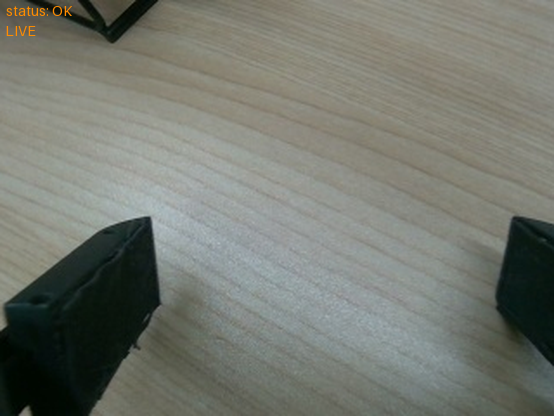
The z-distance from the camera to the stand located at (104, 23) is 16.1 centimeters.
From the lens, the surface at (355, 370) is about 10.3 centimeters away.
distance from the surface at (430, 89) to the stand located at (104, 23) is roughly 13.6 centimeters
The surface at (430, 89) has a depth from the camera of 13.7 centimeters.
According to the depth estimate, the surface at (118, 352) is 7.4 centimeters from the camera.
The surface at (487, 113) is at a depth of 13.0 centimeters.
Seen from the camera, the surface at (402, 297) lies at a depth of 11.0 centimeters.
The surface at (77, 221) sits 13.2 centimeters from the camera.
